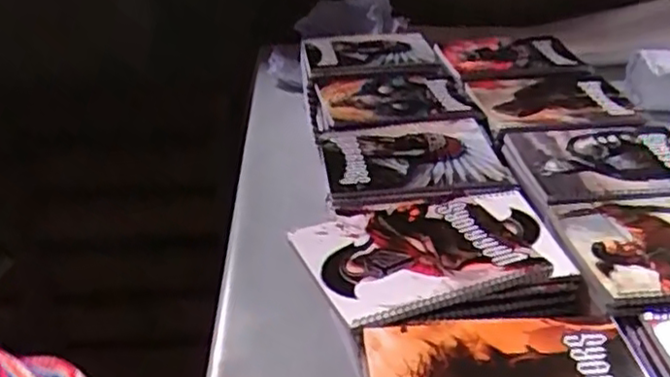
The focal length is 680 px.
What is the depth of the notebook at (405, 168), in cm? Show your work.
Endpoints: (329, 189), (510, 170)
True size ≈ 20.6 cm
Apparent size = √((510 - 329)² + (189 - 170)²) = 182 px
Distance from the camera = focal length × true size / apparent size = 680 × 20.6 / 182 = 77.0 cm
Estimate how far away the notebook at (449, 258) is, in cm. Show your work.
Endpoints: (314, 278), (541, 221)
True size ≈ 21.6 cm
Apparent size = √((541 - 314)² + (278 - 221)²) = 234 px
Distance from the camera = focal length × true size / apparent size = 680 × 21.6 / 234 = 62.8 cm
